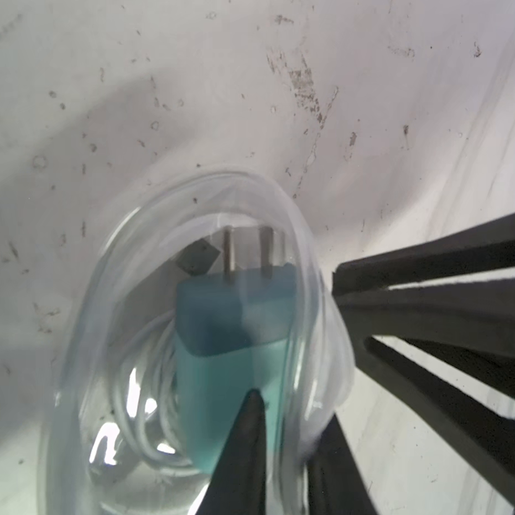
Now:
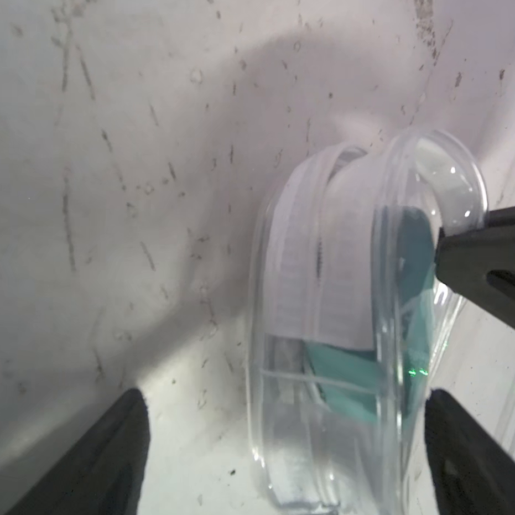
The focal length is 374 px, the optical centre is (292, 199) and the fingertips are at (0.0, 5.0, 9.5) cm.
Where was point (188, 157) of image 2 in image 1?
[33, 235]
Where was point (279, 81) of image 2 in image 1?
[136, 157]
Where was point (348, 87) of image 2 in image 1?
[218, 156]
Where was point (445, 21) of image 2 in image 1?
[328, 88]
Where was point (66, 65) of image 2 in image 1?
out of view
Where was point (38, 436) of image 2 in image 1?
out of view
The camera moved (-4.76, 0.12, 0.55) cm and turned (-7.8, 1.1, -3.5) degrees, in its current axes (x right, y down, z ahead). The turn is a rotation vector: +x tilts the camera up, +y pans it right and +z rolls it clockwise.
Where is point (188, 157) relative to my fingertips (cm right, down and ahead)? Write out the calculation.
Match in image 1: (33, 235)
Lens distortion: small
Without the rotation = (33, 235) rotated by (7.8, -1.1, 3.5) degrees = (22, 168)
Disparity in x = 22 - 188 = -166 px
Pixels from centre = 22 - 292 = -270 px
Depth = (focal length · move right - pixels from centre · move ahead) / disparity = (374 · (-4.76) - (-270) · 0.55) / (-166) = (-1780.24 - (-148.5)) / (-166) = -1631.74 / (-166) = 9.8 cm
Right of the camera = (x - centre x) · depth / focal length = (188 - 292) · 9.8 / 374 = -2.7 cm
Down from the camera = (y - centre y) · depth / focal length = (157 - 199) · 9.8 / 374 = -1.1 cm
Offset = (right, down, depth) - fingertips = (-2.7, -1.1, 9.8) - (0.0, 5.0, 9.5) = (-2.7, -6.1, 0.3) cm
Between the fingers? no
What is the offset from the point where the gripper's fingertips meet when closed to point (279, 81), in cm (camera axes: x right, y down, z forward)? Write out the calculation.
Match in image 1: (136, 157)
Lens distortion: small
Without the rotation = (136, 157) rotated by (7.8, -1.1, 3.5) degrees = (128, 94)
Disparity in x = 128 - 279 = -151 px
Pixels from centre = 128 - 292 = -164 px
Depth = (focal length · move right - pixels from centre · move ahead) / disparity = (374 · (-4.76) - (-164) · 0.55) / (-151) = (-1780.24 - (-90.2)) / (-151) = -1690.04 / (-151) = 11.2 cm
Right of the camera ≈ -0.4 cm
Down from the camera ≈ -3.3 cm
Offset = (right, down, depth) - fingertips = (-0.4, -3.3, 11.2) - (0.0, 5.0, 9.5) = (-0.4, -8.3, 1.7) cm
Between the fingers? no
